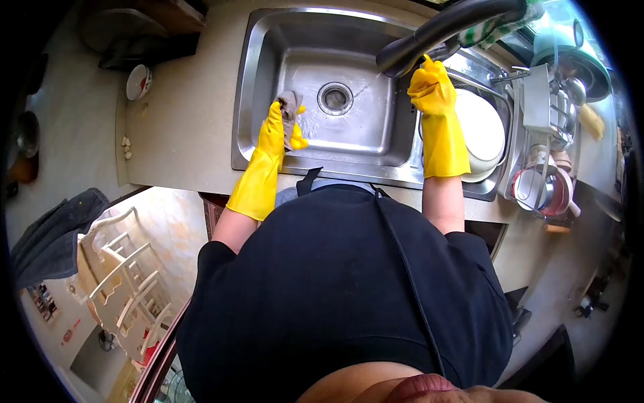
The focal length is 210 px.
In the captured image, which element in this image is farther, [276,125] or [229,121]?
[229,121]

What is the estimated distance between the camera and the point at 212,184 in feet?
1.62

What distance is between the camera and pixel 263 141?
0.38m

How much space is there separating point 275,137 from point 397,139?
16.23 inches

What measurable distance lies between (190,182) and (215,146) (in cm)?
14.1

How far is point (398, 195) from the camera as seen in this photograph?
485 mm

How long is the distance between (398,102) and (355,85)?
14.9 cm

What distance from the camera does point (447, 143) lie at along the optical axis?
0.957 ft

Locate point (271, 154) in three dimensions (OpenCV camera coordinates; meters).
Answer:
(-0.097, -0.088, 0.376)

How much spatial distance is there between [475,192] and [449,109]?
0.32m

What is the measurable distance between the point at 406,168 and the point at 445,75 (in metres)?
0.26

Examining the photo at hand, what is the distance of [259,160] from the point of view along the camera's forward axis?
1.219 ft

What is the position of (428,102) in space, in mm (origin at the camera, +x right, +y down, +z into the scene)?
(192, -179, 311)

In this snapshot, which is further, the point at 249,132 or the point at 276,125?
the point at 249,132

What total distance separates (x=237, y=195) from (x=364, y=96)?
49.8 centimetres

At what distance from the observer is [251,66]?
1.308ft

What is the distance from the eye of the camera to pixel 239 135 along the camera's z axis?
0.44 meters

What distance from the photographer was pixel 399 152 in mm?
621

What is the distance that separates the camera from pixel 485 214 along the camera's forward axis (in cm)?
51.3

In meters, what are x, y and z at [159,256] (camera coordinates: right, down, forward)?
(-1.722, 0.581, 1.607)
